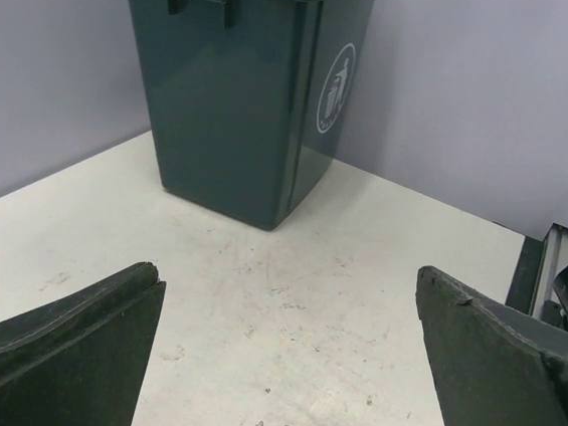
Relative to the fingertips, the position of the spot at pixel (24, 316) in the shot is lower.
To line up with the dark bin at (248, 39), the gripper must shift left.
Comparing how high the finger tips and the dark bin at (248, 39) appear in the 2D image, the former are lower.
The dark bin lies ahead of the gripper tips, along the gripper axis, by 37.5 centimeters.
